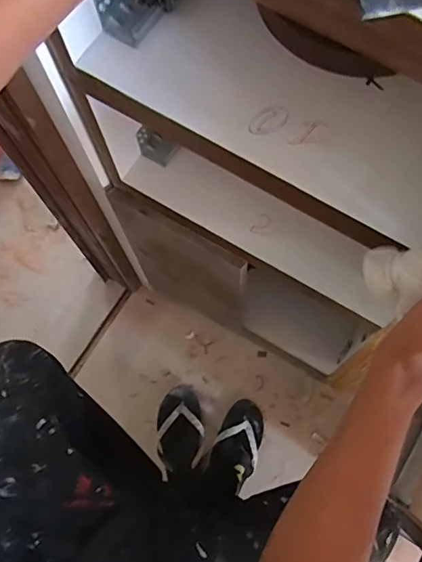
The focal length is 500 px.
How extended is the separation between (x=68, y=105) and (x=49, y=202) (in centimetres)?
26.4

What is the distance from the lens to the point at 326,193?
19.17 inches

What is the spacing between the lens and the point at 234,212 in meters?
0.722

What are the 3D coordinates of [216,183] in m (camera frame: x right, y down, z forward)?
(0.010, -0.137, 0.729)

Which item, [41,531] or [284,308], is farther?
[284,308]

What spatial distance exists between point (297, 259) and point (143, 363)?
0.574m

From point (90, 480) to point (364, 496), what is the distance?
352mm

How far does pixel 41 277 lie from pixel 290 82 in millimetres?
890

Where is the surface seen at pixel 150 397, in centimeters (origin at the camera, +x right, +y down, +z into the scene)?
(-13.4, 26.5, 111.6)

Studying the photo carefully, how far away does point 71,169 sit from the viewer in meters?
0.738

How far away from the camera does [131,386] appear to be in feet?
3.672

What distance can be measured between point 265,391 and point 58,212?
0.574m

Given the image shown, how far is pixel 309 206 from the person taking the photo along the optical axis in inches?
19.48

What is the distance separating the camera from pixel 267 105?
51.0 cm

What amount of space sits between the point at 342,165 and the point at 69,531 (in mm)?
493

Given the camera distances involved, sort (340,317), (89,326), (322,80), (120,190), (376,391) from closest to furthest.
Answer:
(376,391), (322,80), (120,190), (340,317), (89,326)

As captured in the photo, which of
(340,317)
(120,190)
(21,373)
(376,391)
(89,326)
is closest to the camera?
(376,391)

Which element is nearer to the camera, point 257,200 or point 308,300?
point 257,200

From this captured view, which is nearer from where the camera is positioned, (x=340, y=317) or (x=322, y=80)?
(x=322, y=80)

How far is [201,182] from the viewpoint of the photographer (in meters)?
0.735

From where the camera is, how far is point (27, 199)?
1.289 meters

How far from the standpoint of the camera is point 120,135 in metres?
0.697

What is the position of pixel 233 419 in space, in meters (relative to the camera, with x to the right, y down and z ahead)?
(0.049, 0.302, 1.057)
